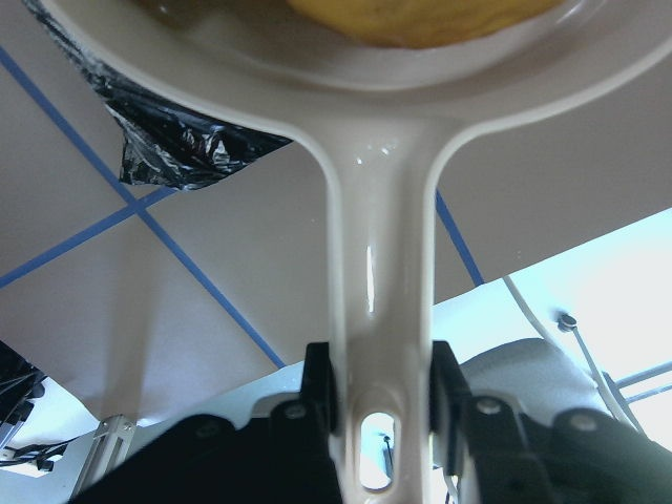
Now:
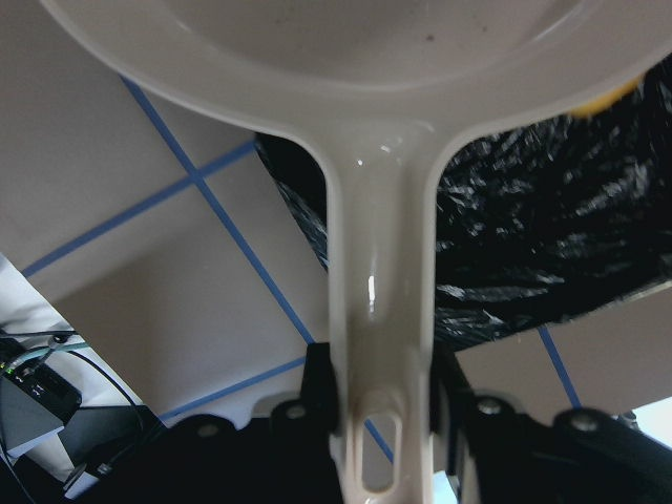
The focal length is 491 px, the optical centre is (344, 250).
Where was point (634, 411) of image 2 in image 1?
[537, 269]
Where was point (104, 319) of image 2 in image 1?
out of view
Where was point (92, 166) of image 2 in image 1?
out of view
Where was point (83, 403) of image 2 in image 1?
out of view
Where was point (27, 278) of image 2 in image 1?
out of view
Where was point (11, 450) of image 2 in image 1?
out of view
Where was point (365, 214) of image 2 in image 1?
moved
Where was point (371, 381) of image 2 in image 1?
moved
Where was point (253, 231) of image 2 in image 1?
[4, 22]
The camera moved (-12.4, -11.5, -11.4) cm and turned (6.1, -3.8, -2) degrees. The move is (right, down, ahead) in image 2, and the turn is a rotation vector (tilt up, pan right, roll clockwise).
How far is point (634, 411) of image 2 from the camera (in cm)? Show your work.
Same point in image 1: (537, 269)
Lens distortion: small
With the camera's turn undone = (537, 269) rotated by (-6.1, 3.8, 2) degrees = (576, 331)
Shift in y = 331 - 411 = -80 px
Pixels from centre = 331 - 250 = 81 px
Depth = (focal length · move down - pixels from centre · move ahead) / shift = (491 · (-11.5) - 81 · (-11.4)) / (-80) = (-5646.5 - (-923.4)) / (-80) = -4723.1 / (-80) = 59.0 cm
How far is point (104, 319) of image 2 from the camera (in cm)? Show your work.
Same point in image 1: out of view, so can't triangulate
Depth ≈ 55.2 cm
